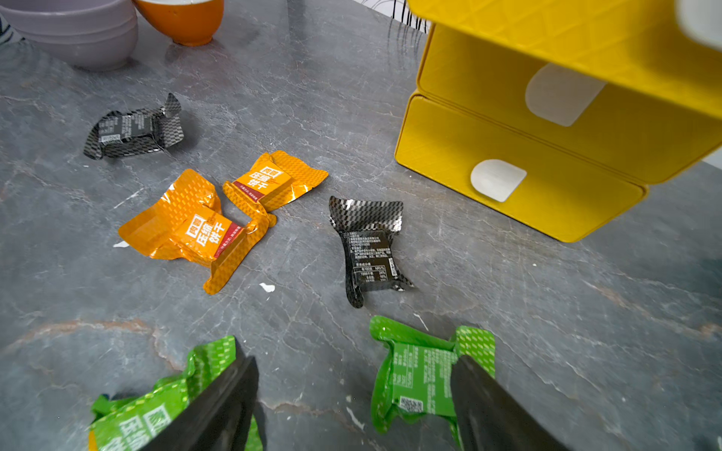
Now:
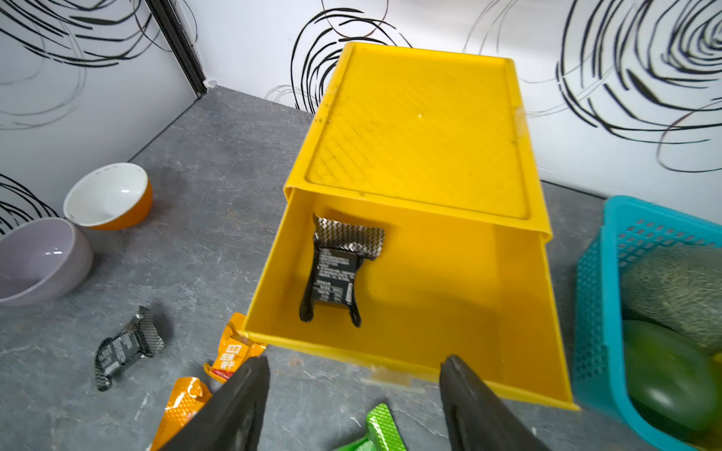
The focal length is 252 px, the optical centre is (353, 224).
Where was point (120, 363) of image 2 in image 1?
[121, 138]
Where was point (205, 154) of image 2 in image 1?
[285, 20]
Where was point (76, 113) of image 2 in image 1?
out of view
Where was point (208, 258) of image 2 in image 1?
[262, 95]
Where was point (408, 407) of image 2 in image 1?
[503, 332]
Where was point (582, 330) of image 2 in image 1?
out of view
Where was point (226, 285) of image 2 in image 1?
[276, 123]
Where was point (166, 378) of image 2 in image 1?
[170, 181]
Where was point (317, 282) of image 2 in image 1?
moved
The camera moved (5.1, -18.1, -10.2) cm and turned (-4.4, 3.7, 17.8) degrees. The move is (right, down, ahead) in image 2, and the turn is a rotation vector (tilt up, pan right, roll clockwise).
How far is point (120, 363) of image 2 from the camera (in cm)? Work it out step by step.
Match in image 1: (121, 138)
Lens distortion: small, but non-square pixels can throw off triangulation
Depth ≈ 31.2 cm
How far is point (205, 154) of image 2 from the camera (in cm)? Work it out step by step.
Match in image 1: (285, 20)
Lens distortion: small, but non-square pixels can throw off triangulation
Depth ≈ 51.6 cm
